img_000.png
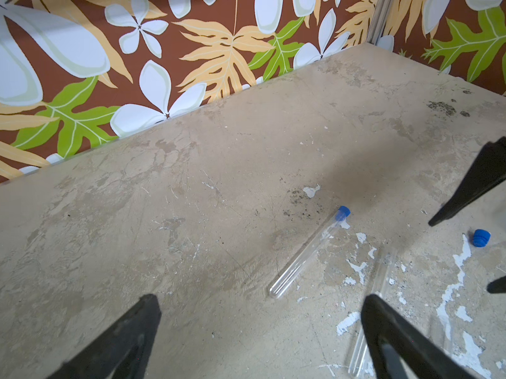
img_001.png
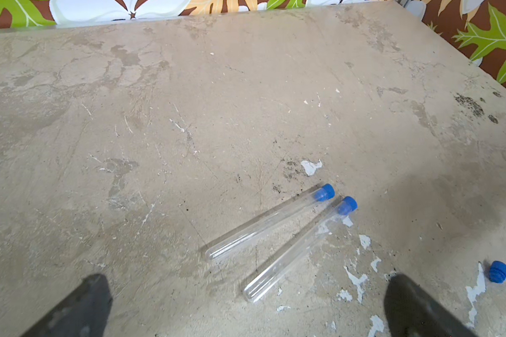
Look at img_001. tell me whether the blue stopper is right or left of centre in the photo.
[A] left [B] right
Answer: [B]
